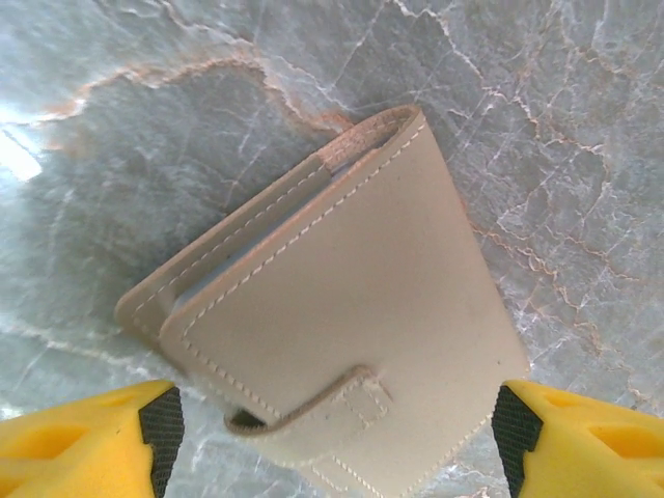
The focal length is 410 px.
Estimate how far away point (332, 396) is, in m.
0.097
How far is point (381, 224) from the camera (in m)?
0.090
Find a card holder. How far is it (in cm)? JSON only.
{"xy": [337, 310], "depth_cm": 9.1}
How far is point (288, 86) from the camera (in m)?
0.088
